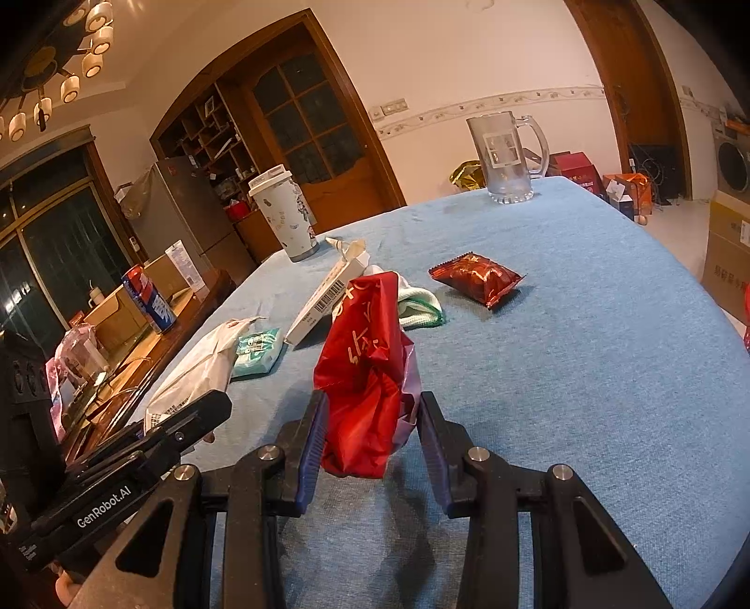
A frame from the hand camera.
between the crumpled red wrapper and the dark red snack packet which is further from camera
The dark red snack packet.
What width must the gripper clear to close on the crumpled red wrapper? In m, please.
0.046m.
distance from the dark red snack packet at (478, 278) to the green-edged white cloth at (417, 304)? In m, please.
0.056m.
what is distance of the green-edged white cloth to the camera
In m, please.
0.242m.
